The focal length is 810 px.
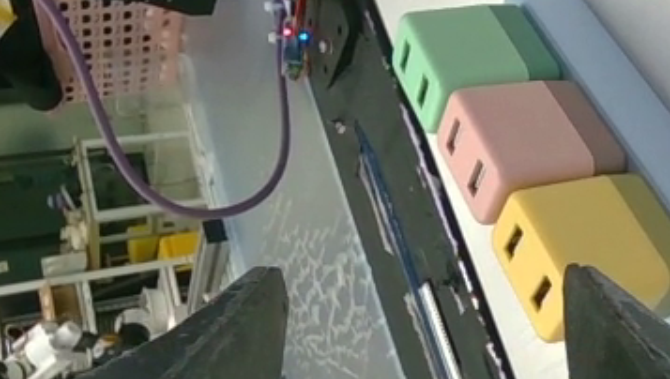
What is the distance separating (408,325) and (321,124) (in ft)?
0.57

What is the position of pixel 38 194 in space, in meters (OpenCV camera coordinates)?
(-1.638, 0.027, 4.761)

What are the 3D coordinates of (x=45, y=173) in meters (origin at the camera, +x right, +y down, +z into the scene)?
(-1.615, -0.090, 4.812)

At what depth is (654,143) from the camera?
9.55 inches

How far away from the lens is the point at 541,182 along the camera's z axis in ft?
0.75

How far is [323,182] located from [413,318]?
16.1 cm

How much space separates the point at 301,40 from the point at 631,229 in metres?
0.39

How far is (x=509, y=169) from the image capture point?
0.23 m

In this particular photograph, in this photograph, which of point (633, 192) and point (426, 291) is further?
point (426, 291)

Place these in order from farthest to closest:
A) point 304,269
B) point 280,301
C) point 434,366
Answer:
1. point 304,269
2. point 434,366
3. point 280,301

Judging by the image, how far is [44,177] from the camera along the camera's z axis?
15.733 ft

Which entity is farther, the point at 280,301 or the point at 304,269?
the point at 304,269

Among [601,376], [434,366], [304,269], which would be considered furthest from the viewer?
[304,269]

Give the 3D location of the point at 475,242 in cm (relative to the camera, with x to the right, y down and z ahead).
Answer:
(7.1, 2.7, 39.9)

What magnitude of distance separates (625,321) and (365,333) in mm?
461

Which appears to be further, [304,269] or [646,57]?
[304,269]

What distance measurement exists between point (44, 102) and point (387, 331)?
2.194ft

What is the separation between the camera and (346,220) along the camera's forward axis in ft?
1.85

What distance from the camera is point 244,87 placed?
78.8 centimetres

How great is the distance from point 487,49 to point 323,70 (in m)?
0.29

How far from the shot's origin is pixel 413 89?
0.27 metres

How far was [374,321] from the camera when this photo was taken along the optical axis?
0.54 meters

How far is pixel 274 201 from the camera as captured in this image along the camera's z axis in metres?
0.73
